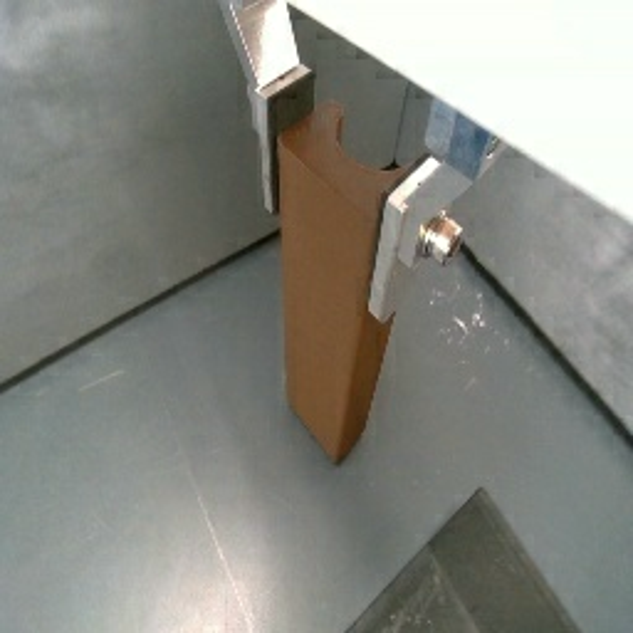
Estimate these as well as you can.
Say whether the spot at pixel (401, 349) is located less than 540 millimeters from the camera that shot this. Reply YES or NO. YES
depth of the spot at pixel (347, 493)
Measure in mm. 238
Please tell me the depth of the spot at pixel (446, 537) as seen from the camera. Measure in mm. 214
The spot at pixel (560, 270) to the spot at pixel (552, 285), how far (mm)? 9
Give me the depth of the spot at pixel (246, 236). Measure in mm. 312
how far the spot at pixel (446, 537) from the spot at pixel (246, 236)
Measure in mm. 214
